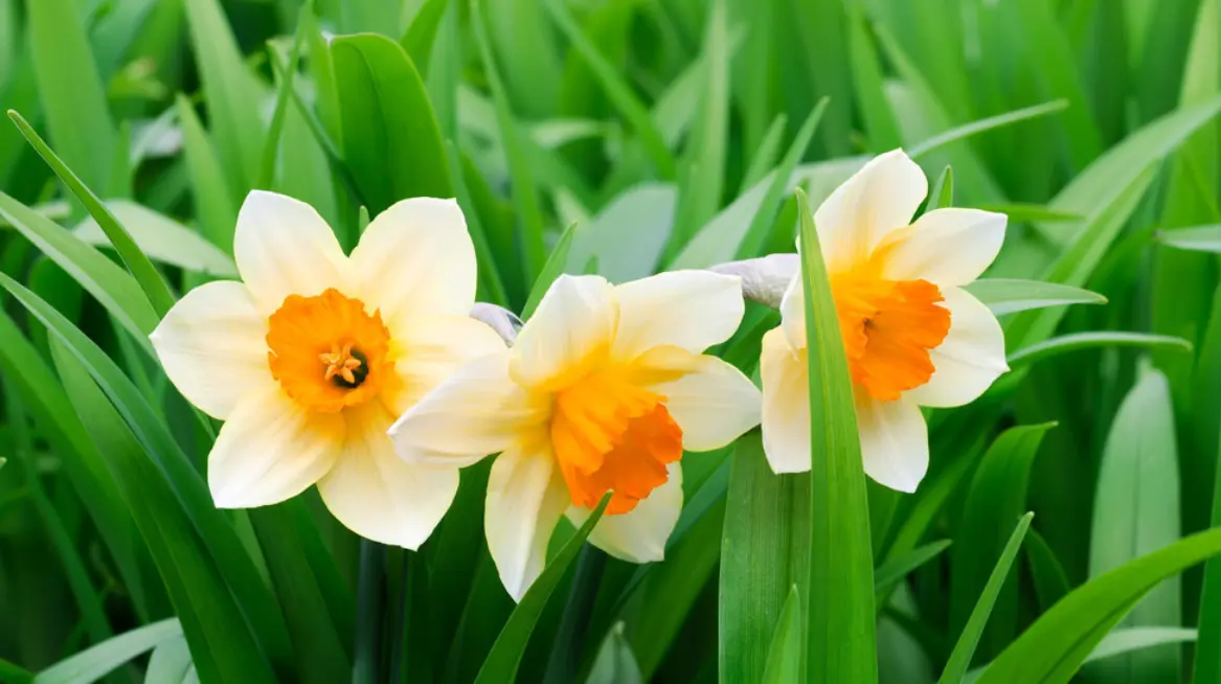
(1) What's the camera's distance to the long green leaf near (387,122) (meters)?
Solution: 0.521
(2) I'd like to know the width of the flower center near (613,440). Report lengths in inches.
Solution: 1.3
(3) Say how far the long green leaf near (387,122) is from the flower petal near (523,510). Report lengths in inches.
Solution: 7.3
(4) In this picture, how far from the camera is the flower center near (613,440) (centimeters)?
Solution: 36.9
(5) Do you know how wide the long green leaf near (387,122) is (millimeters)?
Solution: 29
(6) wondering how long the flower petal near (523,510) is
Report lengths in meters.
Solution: 0.038
